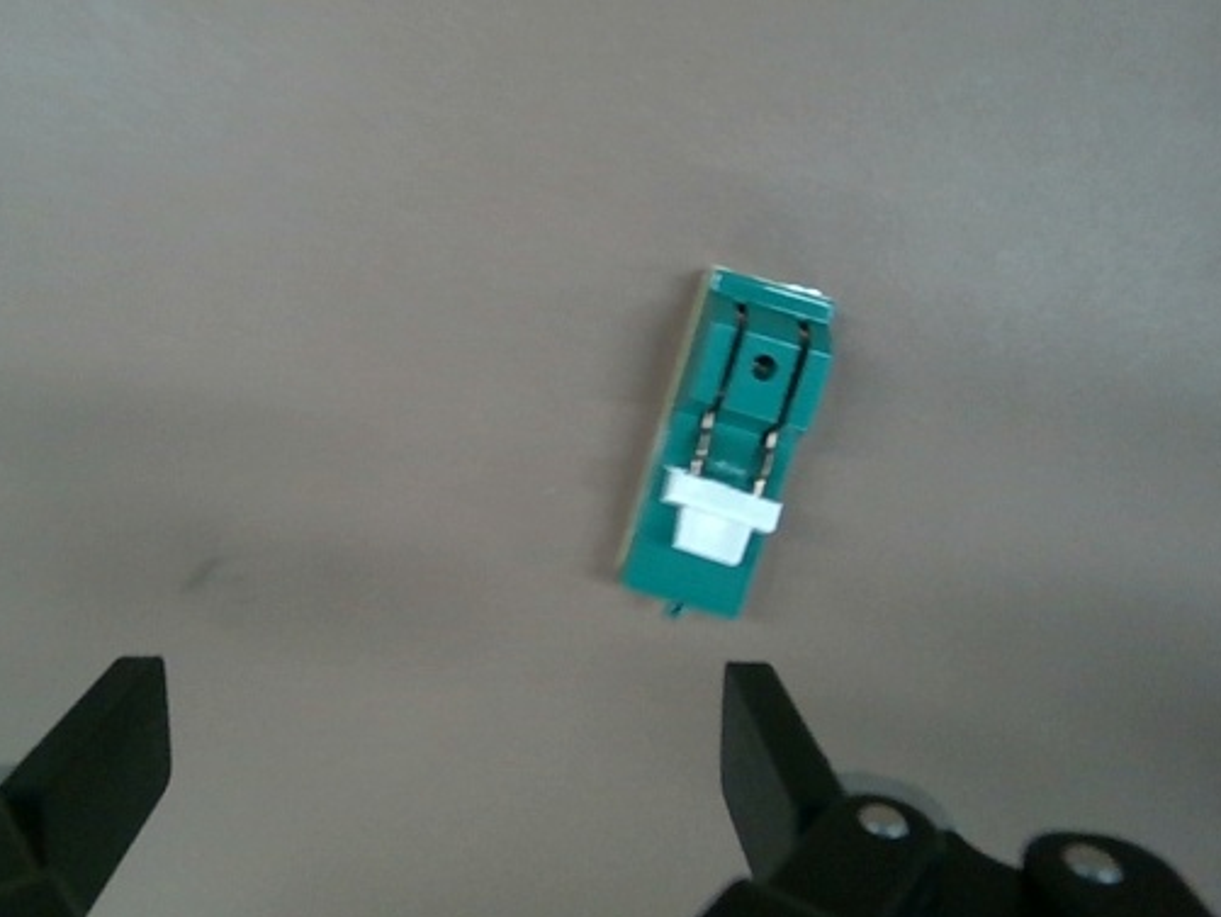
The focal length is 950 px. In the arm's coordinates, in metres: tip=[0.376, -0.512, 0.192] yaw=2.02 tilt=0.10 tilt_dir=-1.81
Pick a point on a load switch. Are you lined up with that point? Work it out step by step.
Load switch: at (735, 470)
Where the gripper would land: (517, 503)
Error right in the picture: about 0.078 m
Error up in the picture: about 0.018 m
Picture right, in the arm's axes = (cos(yaw), sin(yaw)) = (cos(2.02), sin(2.02)) = (-0.434, 0.901)
Picture up, in the arm's axes = (-sin(yaw), cos(yaw)) = (-0.901, -0.434)
Move = error right * picture right + error up * picture up = 0.078 * (-0.434, 0.901) + 0.018 * (-0.901, -0.434) = (-0.050, 0.062) m
Target = tip + move = (0.376, -0.512) + (-0.050, 0.062) = (0.326, -0.450) m
Distance to move = sqrt((-0.050)^2 + 0.062^2) = 0.080 m
Lined up (within 0.02 m)? 0.080 >= 0.02, so no
